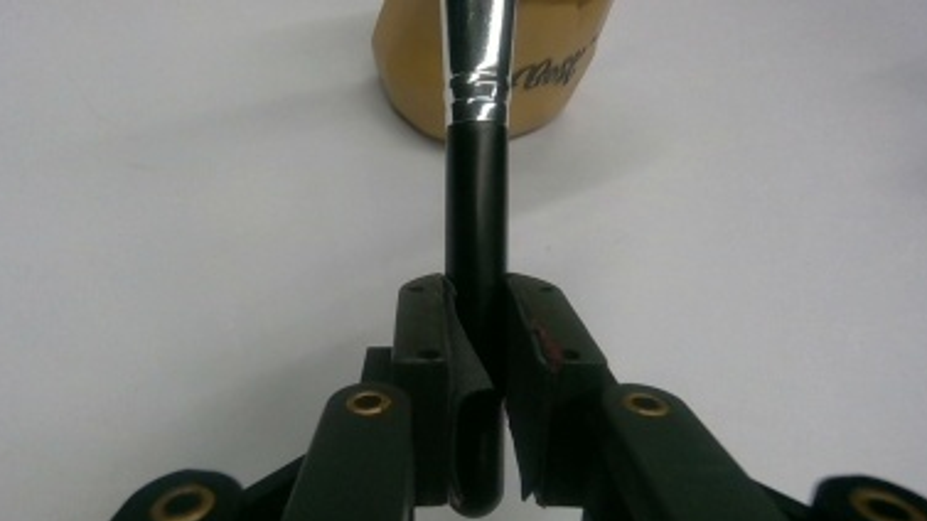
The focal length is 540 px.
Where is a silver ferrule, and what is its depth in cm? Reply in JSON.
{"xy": [468, 106], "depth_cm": 8.5}
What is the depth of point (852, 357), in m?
0.182
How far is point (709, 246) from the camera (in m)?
0.200
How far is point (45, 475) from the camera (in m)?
0.120
